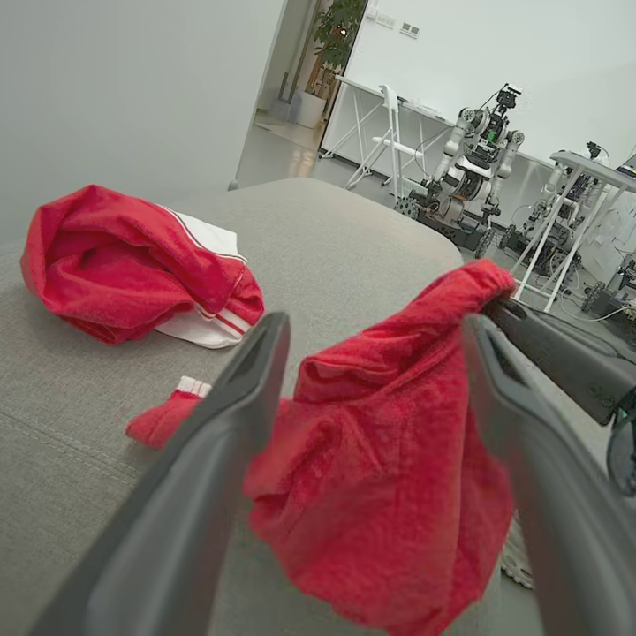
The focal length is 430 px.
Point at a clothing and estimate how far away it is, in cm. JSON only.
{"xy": [132, 268], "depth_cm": 31.1}
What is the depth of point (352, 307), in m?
0.510
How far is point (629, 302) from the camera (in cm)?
250.7
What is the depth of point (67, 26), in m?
0.605
